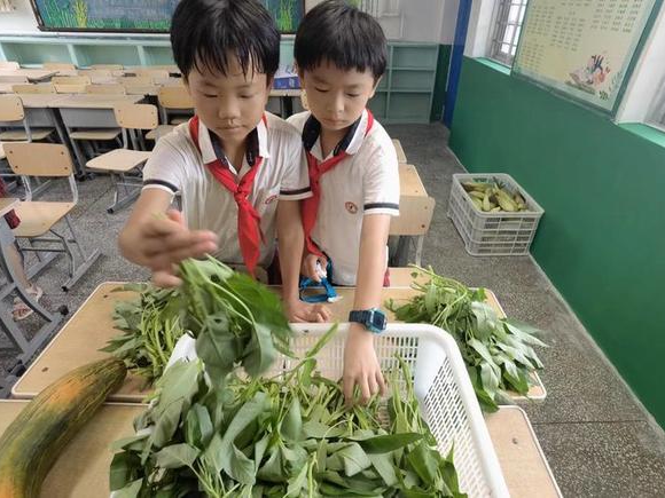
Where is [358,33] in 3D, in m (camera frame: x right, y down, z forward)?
(0.06, -0.49, 0.84)

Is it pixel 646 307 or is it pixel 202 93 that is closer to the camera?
pixel 202 93

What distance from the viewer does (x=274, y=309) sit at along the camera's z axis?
0.58 metres

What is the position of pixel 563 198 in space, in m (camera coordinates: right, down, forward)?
(1.58, -0.34, 2.49)

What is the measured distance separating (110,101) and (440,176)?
3.70 meters

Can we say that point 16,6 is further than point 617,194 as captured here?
Yes

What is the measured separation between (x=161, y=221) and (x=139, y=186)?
3.93m

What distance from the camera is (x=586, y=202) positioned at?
7.40ft

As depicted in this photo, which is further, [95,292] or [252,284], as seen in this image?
[95,292]

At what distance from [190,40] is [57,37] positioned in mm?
7500

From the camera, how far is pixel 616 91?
198 cm

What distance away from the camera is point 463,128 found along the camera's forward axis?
178 inches

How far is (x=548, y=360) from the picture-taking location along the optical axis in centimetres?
204

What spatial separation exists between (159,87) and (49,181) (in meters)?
1.58

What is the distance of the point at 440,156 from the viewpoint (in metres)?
4.89

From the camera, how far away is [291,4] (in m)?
5.87

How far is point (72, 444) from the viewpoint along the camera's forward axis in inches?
33.7

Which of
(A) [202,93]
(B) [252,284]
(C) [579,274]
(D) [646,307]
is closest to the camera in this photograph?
(B) [252,284]

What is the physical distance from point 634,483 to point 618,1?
2371mm

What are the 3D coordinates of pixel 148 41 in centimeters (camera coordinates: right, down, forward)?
(-295, -333, 607)

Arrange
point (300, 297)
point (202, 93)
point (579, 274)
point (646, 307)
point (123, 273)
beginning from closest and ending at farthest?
point (202, 93), point (300, 297), point (646, 307), point (579, 274), point (123, 273)

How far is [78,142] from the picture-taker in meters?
4.26

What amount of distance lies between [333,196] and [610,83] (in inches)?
76.0
